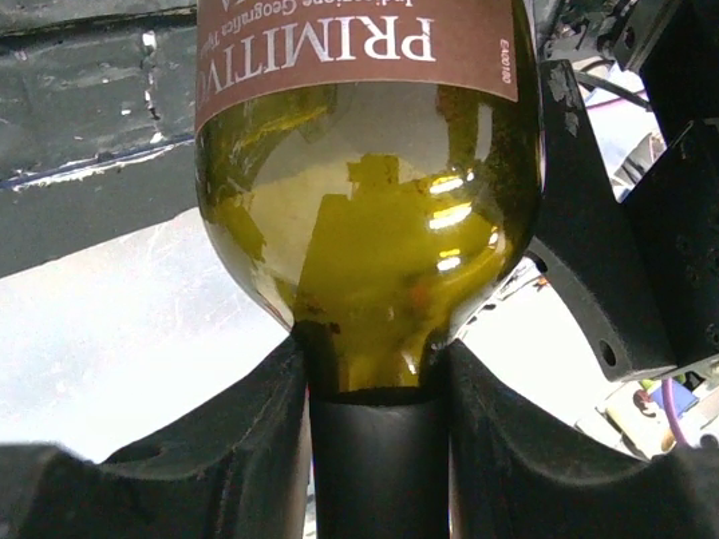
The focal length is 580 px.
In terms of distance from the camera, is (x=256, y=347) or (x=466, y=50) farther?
(x=256, y=347)

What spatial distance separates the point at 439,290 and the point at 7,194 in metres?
0.246

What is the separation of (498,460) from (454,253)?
4.0cm

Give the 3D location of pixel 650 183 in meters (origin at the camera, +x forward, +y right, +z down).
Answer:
(0.145, 0.075, -0.022)

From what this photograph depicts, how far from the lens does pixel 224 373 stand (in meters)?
0.542

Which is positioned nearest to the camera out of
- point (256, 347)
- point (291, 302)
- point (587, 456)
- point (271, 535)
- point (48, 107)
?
point (587, 456)

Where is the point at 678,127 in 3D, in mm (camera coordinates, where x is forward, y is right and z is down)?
(149, 85, -38)

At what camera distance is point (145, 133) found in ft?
0.959

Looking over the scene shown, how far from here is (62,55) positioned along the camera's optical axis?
0.796 feet

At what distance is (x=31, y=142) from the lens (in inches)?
10.27

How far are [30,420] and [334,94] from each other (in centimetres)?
41.9

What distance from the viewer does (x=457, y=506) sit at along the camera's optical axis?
0.354ft

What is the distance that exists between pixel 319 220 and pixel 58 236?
0.842 feet

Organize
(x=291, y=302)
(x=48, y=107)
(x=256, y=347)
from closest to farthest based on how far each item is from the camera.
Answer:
(x=291, y=302) → (x=48, y=107) → (x=256, y=347)

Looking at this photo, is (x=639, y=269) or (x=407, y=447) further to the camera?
(x=639, y=269)

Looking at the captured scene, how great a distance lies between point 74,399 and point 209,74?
1.280 feet

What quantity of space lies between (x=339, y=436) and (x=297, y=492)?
0.053 ft

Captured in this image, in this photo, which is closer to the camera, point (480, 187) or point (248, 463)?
point (248, 463)

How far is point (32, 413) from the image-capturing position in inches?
16.27

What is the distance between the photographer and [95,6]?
0.235 metres

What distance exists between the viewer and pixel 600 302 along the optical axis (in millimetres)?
149

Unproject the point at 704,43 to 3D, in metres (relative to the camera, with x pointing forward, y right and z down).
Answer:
(0.135, 0.083, -0.055)

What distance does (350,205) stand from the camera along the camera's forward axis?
0.097 meters
